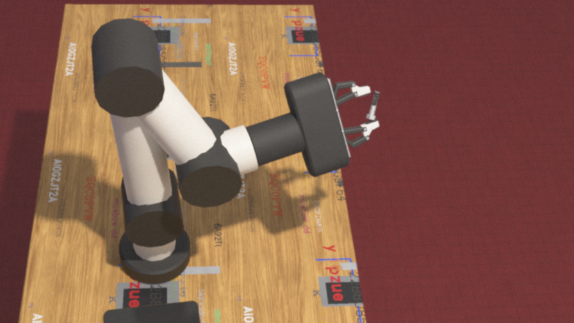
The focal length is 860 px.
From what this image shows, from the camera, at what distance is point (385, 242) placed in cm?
265.6

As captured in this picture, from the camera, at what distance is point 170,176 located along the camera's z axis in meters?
1.416

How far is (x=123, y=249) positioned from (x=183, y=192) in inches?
10.58

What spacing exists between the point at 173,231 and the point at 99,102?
31.0 centimetres

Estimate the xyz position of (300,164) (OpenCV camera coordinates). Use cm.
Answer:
(2.7, 0.6, 168.5)

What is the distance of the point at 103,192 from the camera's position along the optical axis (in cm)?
160.3

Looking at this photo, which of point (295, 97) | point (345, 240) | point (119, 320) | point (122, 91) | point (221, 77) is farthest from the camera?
point (221, 77)

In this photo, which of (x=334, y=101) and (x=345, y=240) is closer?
(x=334, y=101)

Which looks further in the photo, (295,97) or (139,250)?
(139,250)

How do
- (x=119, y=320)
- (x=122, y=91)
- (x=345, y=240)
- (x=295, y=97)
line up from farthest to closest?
(x=345, y=240) > (x=119, y=320) > (x=295, y=97) > (x=122, y=91)

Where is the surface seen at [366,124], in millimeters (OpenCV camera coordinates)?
(123, -58, 1342)

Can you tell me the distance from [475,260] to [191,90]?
1.219 m

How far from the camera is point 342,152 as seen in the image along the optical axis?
131.7 centimetres

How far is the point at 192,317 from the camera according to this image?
1.425m

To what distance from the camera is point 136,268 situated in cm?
145.2

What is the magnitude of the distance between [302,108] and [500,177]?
173.4 cm

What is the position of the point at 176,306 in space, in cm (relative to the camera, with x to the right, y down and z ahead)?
(-18.4, 24.2, 143.7)

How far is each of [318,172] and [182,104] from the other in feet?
0.791

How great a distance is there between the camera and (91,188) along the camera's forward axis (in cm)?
160.9

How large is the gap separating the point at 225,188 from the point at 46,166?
515 mm

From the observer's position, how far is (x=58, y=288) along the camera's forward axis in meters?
1.456

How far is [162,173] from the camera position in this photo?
132.2 cm

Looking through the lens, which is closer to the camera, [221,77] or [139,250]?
[139,250]
